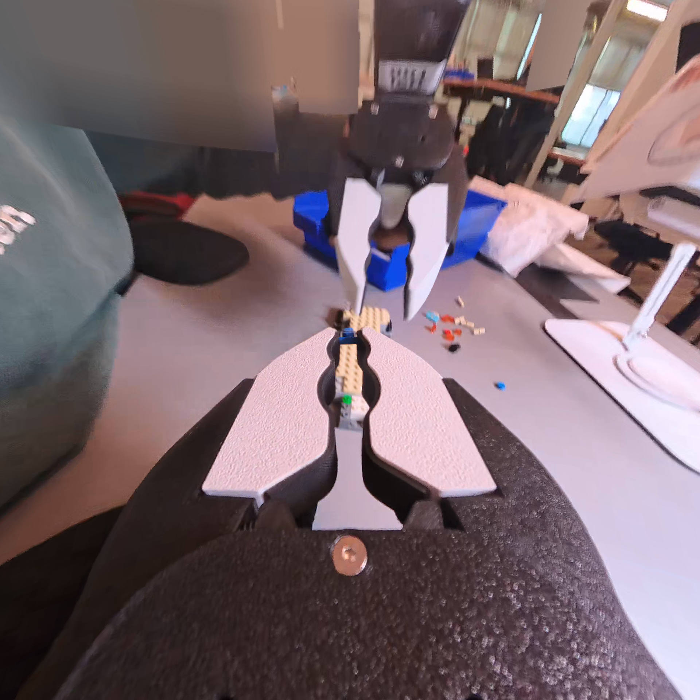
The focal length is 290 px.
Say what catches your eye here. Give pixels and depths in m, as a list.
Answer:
- blue bin (390,265): 0.365 m
- grey table (568,473): 0.235 m

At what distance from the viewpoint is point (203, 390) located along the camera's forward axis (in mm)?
240

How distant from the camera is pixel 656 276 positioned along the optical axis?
2.77 meters

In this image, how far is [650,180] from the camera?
268 millimetres

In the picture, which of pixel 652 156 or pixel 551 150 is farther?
pixel 551 150

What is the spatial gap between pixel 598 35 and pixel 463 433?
6.59 metres

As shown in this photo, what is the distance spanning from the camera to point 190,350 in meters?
0.27

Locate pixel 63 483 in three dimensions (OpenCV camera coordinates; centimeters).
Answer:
(-17.1, 8.0, 17.5)

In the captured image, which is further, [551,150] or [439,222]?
[551,150]

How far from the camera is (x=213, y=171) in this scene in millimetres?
308

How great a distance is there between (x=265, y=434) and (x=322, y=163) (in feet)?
0.94

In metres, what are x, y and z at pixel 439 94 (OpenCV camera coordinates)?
(1.187, -3.378, 3.879)

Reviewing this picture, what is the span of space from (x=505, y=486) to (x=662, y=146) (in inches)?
15.92

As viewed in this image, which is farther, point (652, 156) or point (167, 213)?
point (167, 213)

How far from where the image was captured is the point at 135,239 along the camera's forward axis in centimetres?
36.0

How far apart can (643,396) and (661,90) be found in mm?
333

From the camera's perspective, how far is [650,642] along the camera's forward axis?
0.531 ft

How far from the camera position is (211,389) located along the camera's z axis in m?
0.24
